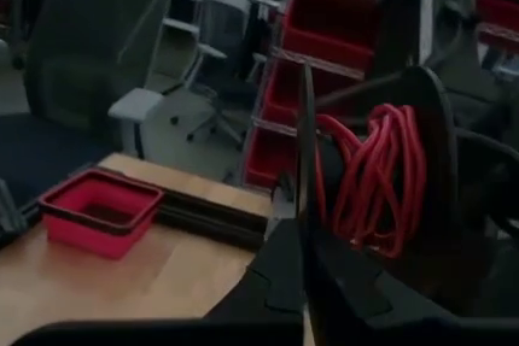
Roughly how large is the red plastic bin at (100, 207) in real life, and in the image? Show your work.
True size ≈ 12.7 cm
Opposite edges: (43, 195), (148, 226)
Size in the image = √((148 - 43)² + (226 - 195)²) = 109 px
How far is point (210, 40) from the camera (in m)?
3.09
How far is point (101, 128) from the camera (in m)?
1.39
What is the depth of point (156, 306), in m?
0.41
